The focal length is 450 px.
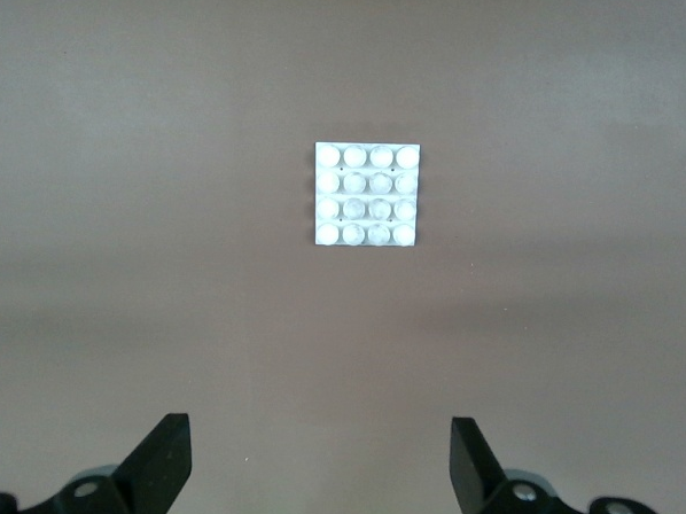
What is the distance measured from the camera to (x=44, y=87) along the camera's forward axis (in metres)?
0.533

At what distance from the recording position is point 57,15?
516mm

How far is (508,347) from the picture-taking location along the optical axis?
0.611 meters

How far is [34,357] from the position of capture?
0.607 meters

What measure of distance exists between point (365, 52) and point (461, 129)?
0.149 metres

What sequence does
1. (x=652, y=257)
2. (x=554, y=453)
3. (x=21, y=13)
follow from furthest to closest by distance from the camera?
(x=554, y=453), (x=652, y=257), (x=21, y=13)

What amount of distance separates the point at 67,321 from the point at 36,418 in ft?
0.517

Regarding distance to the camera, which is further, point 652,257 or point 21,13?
point 652,257

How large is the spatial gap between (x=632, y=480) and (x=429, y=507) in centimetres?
31.6

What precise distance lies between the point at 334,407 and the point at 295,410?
0.182 feet

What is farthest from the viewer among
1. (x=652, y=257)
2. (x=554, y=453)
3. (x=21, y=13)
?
(x=554, y=453)

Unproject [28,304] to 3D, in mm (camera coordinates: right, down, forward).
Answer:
(-416, 63, 591)

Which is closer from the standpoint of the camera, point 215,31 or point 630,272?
point 215,31

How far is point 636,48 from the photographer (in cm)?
52.8

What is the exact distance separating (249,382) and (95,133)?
37.4cm

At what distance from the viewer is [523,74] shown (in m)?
0.534

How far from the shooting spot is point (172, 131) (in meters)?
0.545

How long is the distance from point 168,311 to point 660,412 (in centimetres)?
72.2

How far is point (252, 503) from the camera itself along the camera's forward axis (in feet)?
2.176

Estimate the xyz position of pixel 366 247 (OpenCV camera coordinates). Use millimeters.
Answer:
(31, -13, 579)

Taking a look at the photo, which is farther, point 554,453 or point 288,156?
point 554,453

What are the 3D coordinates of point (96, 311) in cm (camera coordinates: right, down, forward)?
(-32.7, 7.3, 59.4)

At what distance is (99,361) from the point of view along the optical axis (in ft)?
2.001
